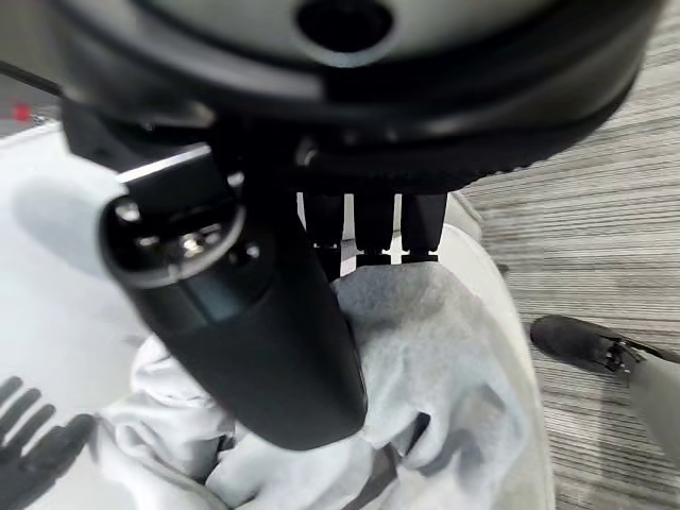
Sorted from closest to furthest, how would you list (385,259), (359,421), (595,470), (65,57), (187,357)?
1. (65,57)
2. (187,357)
3. (359,421)
4. (385,259)
5. (595,470)

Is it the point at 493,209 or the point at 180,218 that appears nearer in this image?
the point at 180,218

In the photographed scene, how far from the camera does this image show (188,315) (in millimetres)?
65

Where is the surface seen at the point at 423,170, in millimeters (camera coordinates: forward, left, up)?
(67, -18, 20)

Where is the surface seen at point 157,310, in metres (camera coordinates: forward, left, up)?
(0.065, 0.037, -0.009)

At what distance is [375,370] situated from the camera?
0.102m

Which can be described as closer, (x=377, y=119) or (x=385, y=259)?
(x=377, y=119)

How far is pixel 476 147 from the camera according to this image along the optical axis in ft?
0.198

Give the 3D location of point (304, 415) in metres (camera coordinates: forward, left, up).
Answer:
(0.093, 0.010, -0.044)

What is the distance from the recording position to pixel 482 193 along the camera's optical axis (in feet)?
2.261

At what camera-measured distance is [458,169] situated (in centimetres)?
6.7

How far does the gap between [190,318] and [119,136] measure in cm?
3.6

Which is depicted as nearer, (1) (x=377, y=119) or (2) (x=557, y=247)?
(1) (x=377, y=119)

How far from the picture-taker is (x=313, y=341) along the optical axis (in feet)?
0.266

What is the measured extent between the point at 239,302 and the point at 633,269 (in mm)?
701

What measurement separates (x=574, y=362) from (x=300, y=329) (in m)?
0.617

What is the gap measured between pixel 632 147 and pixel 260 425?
74.3 centimetres

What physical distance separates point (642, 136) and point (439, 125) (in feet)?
2.385

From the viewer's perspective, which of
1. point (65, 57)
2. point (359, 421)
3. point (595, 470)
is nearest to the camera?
point (65, 57)

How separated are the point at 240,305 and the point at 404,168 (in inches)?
1.72

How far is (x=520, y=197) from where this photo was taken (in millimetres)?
646

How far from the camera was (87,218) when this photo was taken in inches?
13.71

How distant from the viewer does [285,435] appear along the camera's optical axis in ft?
0.320
